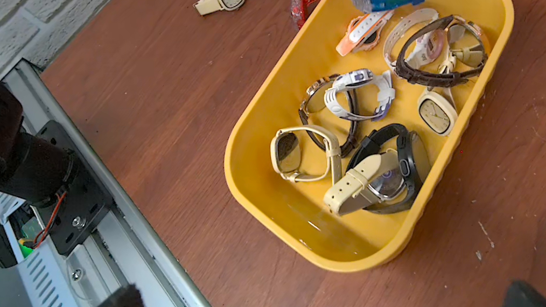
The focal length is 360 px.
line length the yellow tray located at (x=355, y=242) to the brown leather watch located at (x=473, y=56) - 0.176 meters
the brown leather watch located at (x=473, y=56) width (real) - 0.079 meters
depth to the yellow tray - 0.289 meters
